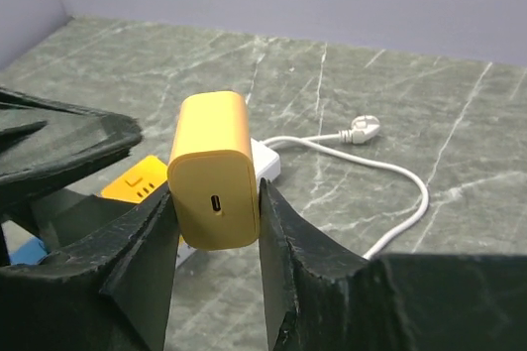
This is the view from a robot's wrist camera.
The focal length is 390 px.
<question>Tell me the width of the yellow plug in the real world. Use a full sentence.</question>
<answer>To grasp the yellow plug, the gripper must open about 27 mm.</answer>
<question>Compute the real length of the yellow plug. Use a full sentence.</question>
<answer>The longest measurement of the yellow plug is around 60 mm.</answer>
<question>Where along the depth axis is the yellow plug, counting from the camera? Use a full sentence.</question>
<answer>The yellow plug sits 119 mm from the camera.</answer>
